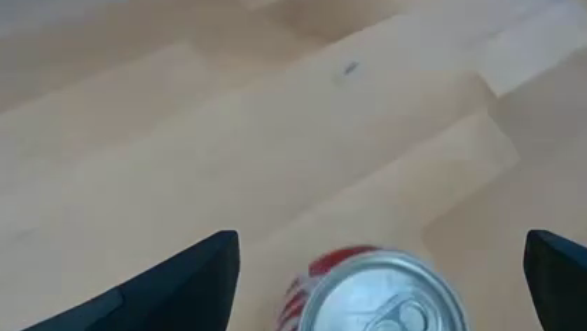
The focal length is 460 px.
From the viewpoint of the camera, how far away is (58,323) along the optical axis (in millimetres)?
67

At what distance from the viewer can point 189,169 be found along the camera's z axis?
10.99 inches

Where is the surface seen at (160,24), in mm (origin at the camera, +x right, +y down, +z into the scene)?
(-88, -94, 313)

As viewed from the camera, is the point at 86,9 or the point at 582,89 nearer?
the point at 86,9

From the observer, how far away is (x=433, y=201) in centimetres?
29.0

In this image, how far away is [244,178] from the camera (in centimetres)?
28.1

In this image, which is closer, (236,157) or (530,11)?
(236,157)

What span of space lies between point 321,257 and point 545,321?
180mm

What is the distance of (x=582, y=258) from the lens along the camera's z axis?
81mm

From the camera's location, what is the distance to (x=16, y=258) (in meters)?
0.252

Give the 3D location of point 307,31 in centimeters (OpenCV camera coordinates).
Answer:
(1.1, -9.6, 32.6)

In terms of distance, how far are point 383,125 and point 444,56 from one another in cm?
8.0

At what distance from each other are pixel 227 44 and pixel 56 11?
0.360 feet

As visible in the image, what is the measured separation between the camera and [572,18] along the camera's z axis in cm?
36.3

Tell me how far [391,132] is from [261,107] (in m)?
0.089

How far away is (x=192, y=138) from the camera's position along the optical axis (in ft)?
0.940

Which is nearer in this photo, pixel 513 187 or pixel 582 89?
pixel 513 187

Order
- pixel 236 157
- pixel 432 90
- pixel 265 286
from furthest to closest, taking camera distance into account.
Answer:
1. pixel 432 90
2. pixel 236 157
3. pixel 265 286

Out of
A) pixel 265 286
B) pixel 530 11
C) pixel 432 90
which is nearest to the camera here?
pixel 265 286

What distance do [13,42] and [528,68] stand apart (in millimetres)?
359

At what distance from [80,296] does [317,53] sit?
20.9 cm

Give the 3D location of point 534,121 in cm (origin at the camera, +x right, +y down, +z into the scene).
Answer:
(17.9, -3.3, 32.2)

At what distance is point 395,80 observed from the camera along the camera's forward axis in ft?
1.048
